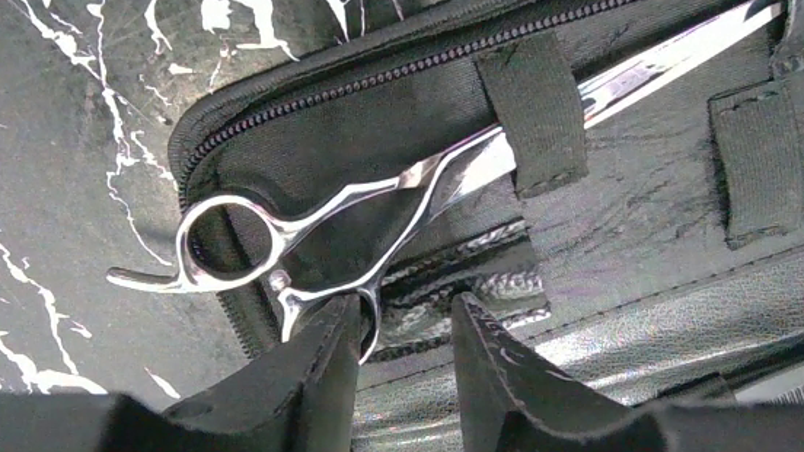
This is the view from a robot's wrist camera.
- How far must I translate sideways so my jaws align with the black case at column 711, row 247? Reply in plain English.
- 8.0 centimeters to the right, more or less.
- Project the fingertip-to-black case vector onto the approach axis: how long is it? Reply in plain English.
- 1.2 centimeters from the fingertips.
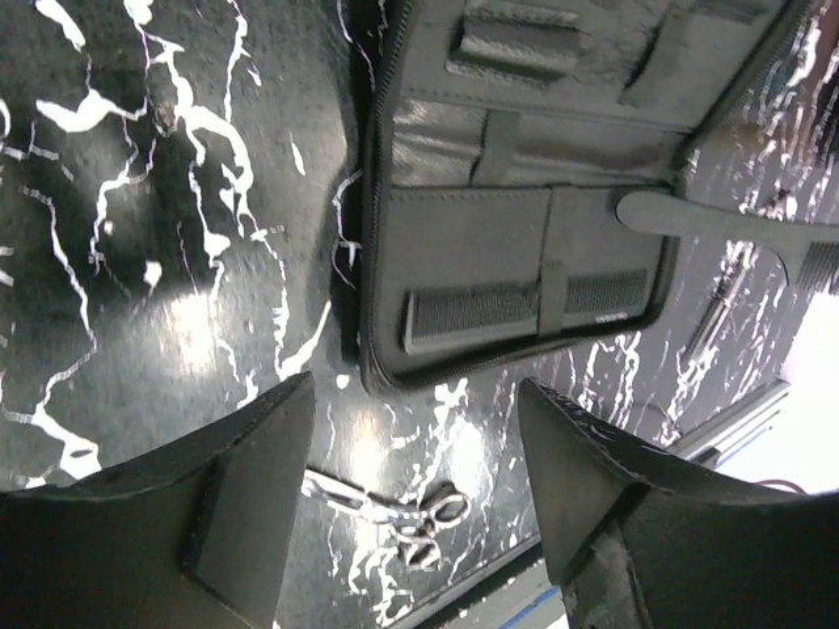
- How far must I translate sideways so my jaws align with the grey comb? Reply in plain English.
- 18.0 centimeters to the right, more or less.
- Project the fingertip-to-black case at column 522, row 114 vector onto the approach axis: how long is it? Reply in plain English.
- 11.6 centimeters from the fingertips.
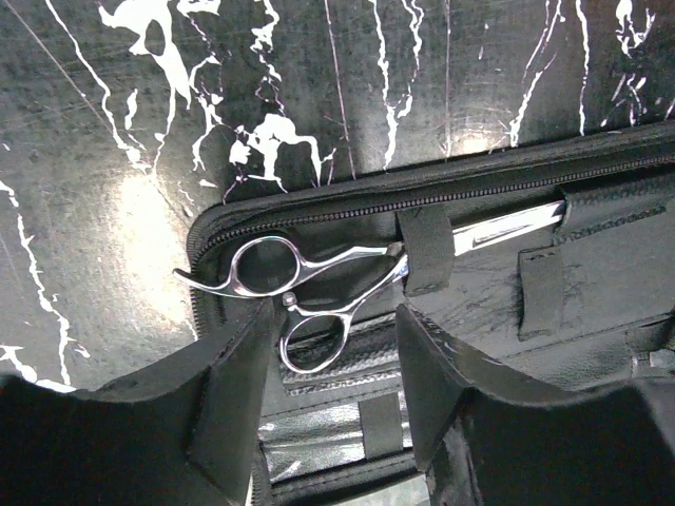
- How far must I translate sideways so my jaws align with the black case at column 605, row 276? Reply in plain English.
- 11.8 centimeters to the right, more or less.
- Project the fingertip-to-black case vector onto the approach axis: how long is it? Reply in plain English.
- 2.8 centimeters from the fingertips.
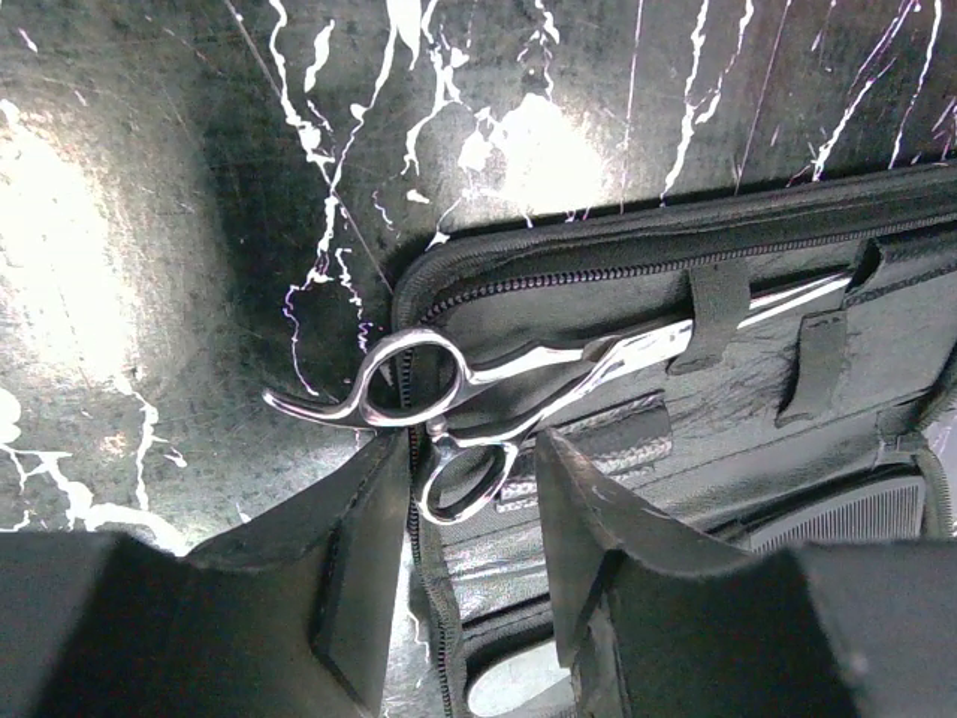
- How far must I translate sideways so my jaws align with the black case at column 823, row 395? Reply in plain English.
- 12.0 centimeters to the right, more or less.
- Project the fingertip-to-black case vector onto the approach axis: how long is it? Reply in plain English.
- 4.0 centimeters from the fingertips.
